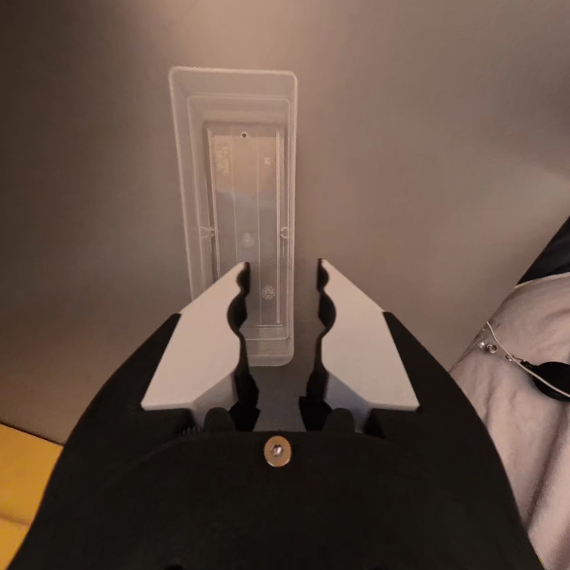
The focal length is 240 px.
range to point 326,243	164 mm
distance camera to point 545,4	138 mm
point 186,258 z distance from camera	160 mm
depth to point 490,182	160 mm
d_depth(point 493,271, point 380,35)	39 mm
distance point 326,243 to point 380,35	120 mm
point 493,271 ↔ point 490,182 distance	63 mm
